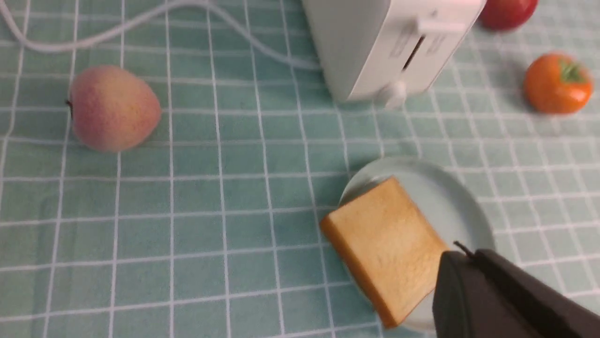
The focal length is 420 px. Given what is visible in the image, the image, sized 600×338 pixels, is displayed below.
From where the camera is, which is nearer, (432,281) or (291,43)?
(432,281)

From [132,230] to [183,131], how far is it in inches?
4.44

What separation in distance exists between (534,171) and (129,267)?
487 mm

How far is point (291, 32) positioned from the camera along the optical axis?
0.514 m

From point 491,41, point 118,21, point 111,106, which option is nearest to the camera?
point 111,106

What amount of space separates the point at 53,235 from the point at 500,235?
45.7 cm

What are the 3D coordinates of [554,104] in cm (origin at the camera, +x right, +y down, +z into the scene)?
(32.3, -8.9, 54.8)

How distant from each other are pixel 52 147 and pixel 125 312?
0.538 ft

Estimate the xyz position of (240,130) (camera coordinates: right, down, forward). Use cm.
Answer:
(-6.8, -4.7, 45.7)

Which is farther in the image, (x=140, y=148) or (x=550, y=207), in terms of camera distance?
(x=550, y=207)

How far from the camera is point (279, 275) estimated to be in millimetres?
403

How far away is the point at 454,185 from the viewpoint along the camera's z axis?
0.479 metres

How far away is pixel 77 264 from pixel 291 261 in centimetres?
18.6

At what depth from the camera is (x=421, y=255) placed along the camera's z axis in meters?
0.388

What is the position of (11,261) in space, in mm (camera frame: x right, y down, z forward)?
(-234, 70, 340)

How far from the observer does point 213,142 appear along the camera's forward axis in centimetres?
44.1

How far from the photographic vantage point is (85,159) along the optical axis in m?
0.391

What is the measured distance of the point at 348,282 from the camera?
1.373ft

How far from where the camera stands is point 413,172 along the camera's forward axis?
0.488m

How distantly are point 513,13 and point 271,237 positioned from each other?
458mm

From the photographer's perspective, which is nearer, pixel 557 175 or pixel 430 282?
pixel 430 282

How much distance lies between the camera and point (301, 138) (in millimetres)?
477

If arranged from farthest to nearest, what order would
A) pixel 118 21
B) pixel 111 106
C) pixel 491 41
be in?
1. pixel 491 41
2. pixel 118 21
3. pixel 111 106
